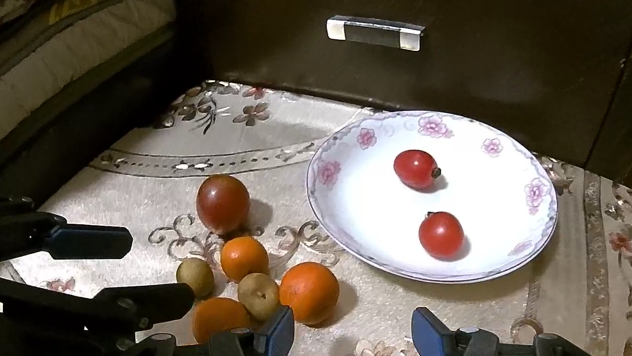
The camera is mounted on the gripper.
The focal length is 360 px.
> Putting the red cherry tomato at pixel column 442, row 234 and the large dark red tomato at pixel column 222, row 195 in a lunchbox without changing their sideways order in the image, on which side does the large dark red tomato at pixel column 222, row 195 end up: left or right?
Left.
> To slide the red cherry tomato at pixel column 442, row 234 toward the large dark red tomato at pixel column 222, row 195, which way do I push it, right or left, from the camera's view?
Left.
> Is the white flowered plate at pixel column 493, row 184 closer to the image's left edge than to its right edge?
No.
